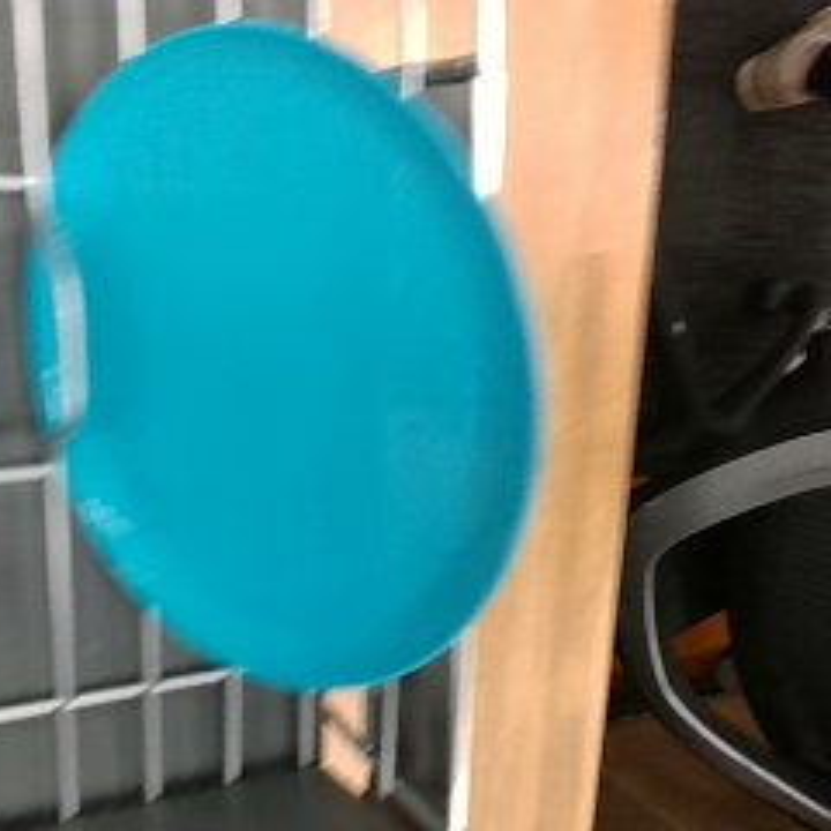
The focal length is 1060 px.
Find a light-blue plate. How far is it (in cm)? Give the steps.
Position in the image: (302, 451)
Opposite edges: (170, 39), (395, 672)
Apparent size = sqrt((395 - 170)**2 + (672 - 39)**2) = 672 px
Real size ~ 17.2 cm
Depth = focal length * real size / apparent size = 1060 * 17.2 / 672 = 27.1 cm
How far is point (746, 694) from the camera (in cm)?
105.0
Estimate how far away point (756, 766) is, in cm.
102.4
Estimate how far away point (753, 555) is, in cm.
96.0
